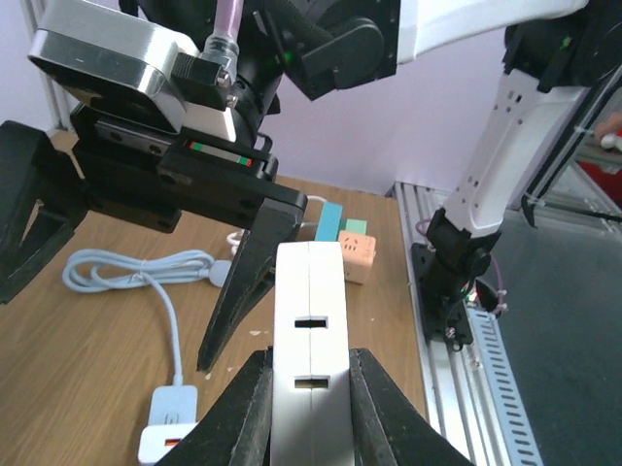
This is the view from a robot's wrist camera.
Operator: Which is nearest the camera out of point 275,84 and point 592,119?
Robot: point 275,84
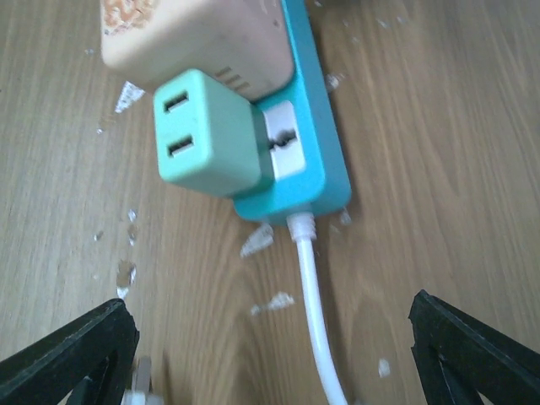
Operator: Which is nearest the camera out of point 521,19 and point 485,303?
Robot: point 485,303
